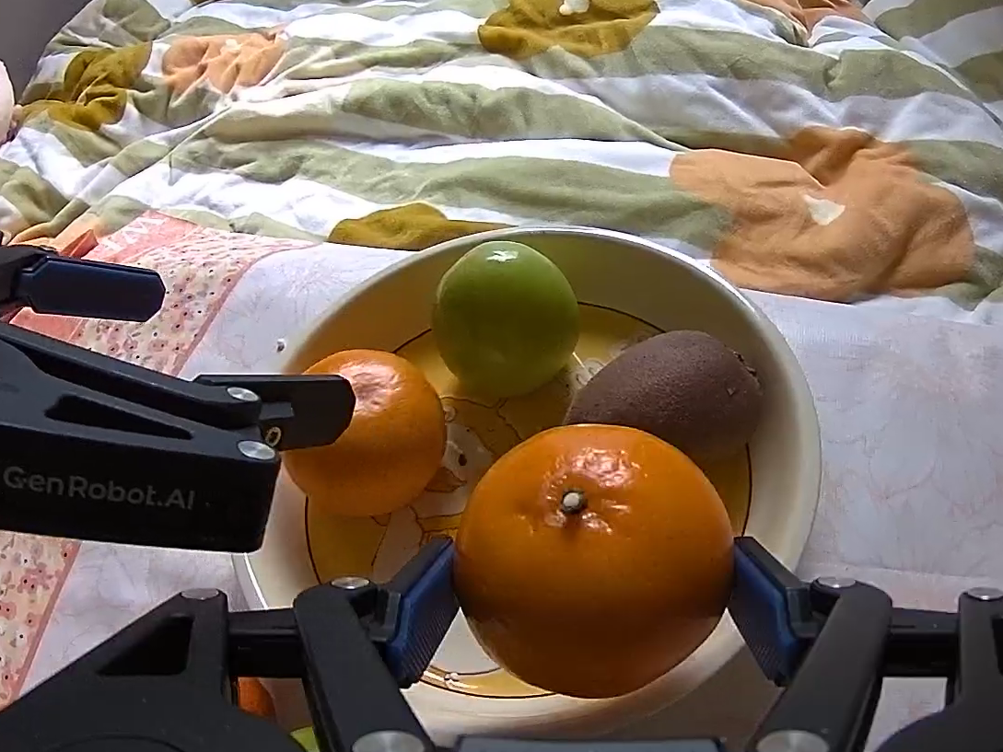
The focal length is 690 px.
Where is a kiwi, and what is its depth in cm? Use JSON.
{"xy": [693, 392], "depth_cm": 21.4}
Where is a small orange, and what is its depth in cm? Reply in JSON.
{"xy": [595, 537], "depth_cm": 11.6}
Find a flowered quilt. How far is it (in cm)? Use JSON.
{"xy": [902, 134], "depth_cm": 60.9}
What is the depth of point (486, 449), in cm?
25.0
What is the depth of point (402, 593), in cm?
10.5
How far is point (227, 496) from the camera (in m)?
0.101
